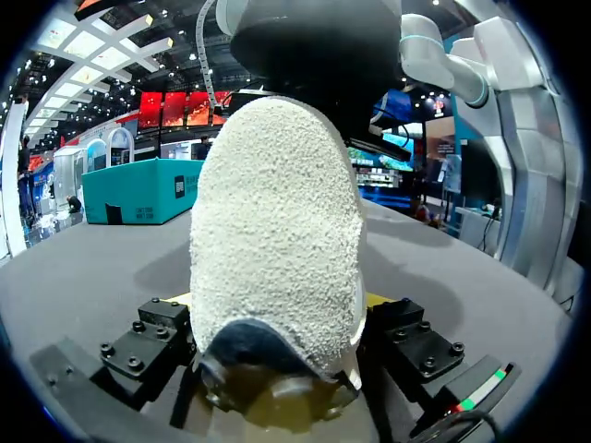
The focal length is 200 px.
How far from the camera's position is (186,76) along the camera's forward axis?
369.2 cm

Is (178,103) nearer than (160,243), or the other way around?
(160,243)

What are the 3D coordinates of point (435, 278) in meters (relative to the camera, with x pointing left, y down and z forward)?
(-0.170, 0.067, 0.174)

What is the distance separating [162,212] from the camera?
35.8 cm

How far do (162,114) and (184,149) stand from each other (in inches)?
52.44

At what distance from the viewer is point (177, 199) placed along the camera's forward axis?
42.6cm

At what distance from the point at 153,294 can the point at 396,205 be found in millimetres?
3121

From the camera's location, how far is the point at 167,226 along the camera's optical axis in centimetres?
34.8

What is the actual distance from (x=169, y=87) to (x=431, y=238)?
243.39 inches

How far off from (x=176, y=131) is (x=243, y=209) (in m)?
5.550

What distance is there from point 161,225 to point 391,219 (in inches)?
21.06

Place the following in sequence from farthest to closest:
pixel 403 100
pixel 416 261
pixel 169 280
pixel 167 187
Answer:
pixel 403 100 → pixel 167 187 → pixel 416 261 → pixel 169 280

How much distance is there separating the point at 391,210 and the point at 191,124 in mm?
5253

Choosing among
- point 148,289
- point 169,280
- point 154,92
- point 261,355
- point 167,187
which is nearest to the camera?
point 261,355

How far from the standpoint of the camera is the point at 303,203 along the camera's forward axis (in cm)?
5.2

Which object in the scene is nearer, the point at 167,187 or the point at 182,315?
the point at 182,315

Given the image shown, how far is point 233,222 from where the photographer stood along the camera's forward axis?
52mm

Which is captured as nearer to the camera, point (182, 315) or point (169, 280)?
point (182, 315)

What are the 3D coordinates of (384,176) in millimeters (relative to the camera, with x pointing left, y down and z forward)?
(-1419, -661, 2625)

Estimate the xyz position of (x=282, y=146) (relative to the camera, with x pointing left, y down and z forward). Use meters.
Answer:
(0.002, -0.021, 0.053)

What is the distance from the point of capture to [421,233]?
33.6cm

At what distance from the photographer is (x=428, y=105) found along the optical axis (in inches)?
116.47

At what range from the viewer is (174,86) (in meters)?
3.714
